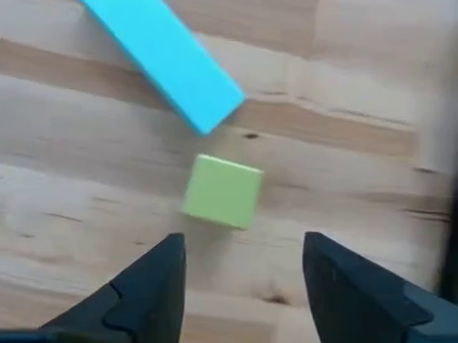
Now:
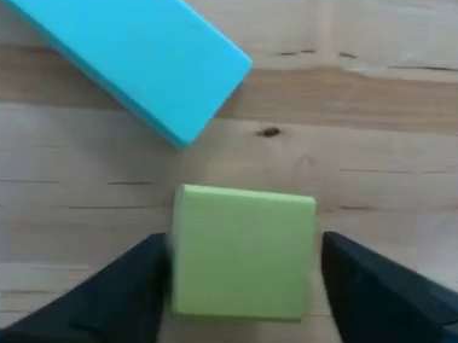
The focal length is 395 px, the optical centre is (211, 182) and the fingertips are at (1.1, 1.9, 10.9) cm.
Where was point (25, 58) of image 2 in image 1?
[127, 77]
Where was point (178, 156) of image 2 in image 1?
[199, 140]
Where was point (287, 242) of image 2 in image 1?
[244, 189]
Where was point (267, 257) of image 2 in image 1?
[234, 195]
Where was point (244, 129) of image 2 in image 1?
[237, 132]
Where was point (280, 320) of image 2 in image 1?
[236, 226]
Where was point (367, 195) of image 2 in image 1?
[304, 180]
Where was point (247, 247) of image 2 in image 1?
[225, 188]
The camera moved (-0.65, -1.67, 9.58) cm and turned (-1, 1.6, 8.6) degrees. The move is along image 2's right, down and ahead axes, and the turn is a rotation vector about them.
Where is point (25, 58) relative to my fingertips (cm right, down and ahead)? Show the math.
Match in image 1: (127, 77)
Lens distortion: small
With the camera's turn undone = (127, 77) rotated by (1, -1.6, -8.6) degrees = (100, 84)
Parallax in x = 100 − 25 = 75 px
Pixels from centre = 100 − 211 = -111 px
Depth = (focal length × move right − pixels from centre × move ahead) ÷ parallax = (395 × (-0.65) − (-111) × 9.58) ÷ 75 = (-256.75 − (-1063.38)) ÷ 75 = 806.63 ÷ 75 = 10.8 cm
Right of the camera = (x − centre x) × depth ÷ focal length = (25 − 211) × 10.8 ÷ 395 = -5.1 cm
Down from the camera = (y − centre y) × depth ÷ focal length = (58 − 182) × 10.8 ÷ 395 = -3.4 cm
Offset = (right, down, depth) − fingertips = (-5.1, -3.4, 10.8) − (1.1, 1.9, 10.9) = (-6.2, -5.3, -0.1) cm
Between the fingers? no
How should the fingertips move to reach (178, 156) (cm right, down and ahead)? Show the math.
Match in image 1: (199, 140)
Lens distortion: small
With the camera's turn undone = (199, 140) rotated by (1, -1.6, -8.6) degrees = (181, 136)
Parallax in y = 136 − 156 = -20 px
Pixels from centre = 136 − 182 = -46 px
Depth = (focal length × move down − pixels from centre × move ahead) ÷ parallax = (395 × (-1.67) − (-46) × 9.58) ÷ (-20) = (-659.65 − (-440.68)) ÷ (-20) = -218.97 ÷ (-20) = 10.9 cm
Right of the camera = (x − centre x) × depth ÷ focal length = (178 − 211) × 10.9 ÷ 395 = -0.9 cm
Down from the camera = (y − centre y) × depth ÷ focal length = (156 − 182) × 10.9 ÷ 395 = -0.7 cm
Offset = (right, down, depth) − fingertips = (-0.9, -0.7, 10.9) − (1.1, 1.9, 10.9) = (-2.0, -2.6, 0.0) cm
Between the fingers? no
